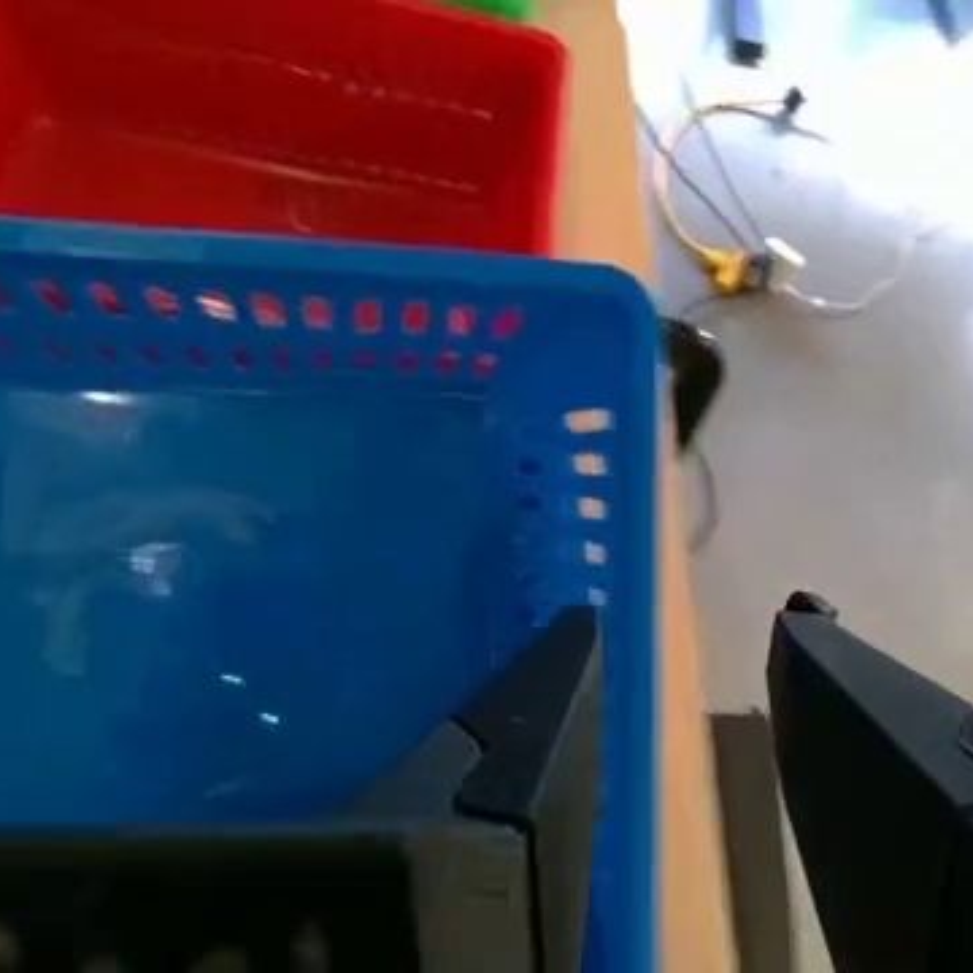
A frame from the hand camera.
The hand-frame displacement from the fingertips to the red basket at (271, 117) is 114 millimetres left, 68 millimetres up and 187 millimetres forward.
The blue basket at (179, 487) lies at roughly 164 millimetres from the camera.
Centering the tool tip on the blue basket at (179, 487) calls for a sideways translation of 93 millimetres left.
